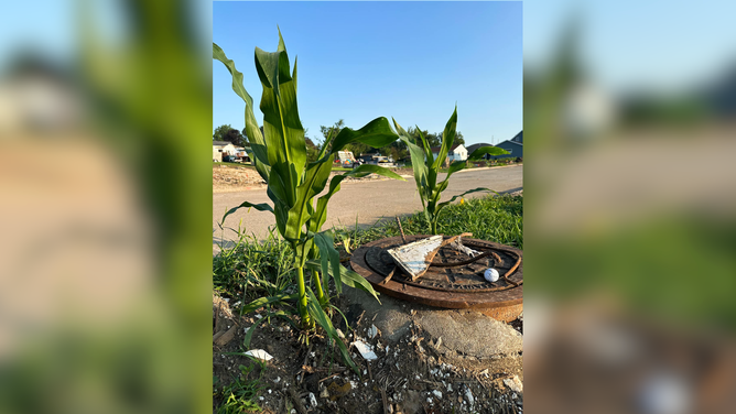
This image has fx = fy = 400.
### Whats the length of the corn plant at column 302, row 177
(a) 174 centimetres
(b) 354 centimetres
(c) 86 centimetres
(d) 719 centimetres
c

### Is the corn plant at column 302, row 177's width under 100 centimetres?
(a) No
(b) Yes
b

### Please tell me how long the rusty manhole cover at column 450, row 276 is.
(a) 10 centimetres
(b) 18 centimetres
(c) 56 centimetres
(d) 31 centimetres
c

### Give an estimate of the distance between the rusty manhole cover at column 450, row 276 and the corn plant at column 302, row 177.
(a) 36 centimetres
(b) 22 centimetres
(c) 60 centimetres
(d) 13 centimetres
c

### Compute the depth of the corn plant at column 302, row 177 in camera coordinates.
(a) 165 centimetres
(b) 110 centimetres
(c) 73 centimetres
b

